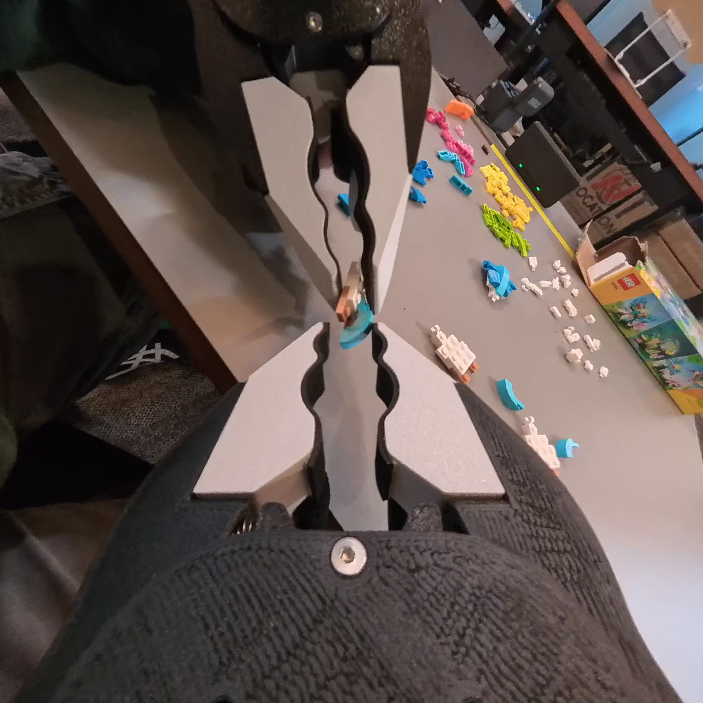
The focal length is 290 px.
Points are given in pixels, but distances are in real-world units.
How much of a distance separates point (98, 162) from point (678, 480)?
0.615 m

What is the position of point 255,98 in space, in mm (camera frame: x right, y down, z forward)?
(-38, -101, 118)

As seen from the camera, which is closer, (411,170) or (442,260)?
(411,170)

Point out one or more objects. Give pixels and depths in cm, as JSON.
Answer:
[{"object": "colourful box", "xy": [654, 331], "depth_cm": 45.1}]

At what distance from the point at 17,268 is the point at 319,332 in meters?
0.269

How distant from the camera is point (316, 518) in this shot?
5.16 inches

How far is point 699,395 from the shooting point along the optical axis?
0.457m

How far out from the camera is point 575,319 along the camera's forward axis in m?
0.392

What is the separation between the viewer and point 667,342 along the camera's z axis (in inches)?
17.68

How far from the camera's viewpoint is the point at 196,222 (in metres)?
0.155

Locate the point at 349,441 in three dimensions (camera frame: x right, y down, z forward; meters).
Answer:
(-0.001, 0.046, 0.152)

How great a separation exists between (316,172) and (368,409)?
12.4 centimetres

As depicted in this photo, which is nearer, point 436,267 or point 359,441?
point 359,441

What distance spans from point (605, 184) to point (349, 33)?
4139mm

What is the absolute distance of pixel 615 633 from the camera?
0.147 feet

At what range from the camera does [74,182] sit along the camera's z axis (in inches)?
5.63

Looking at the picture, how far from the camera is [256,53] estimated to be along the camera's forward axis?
0.115m
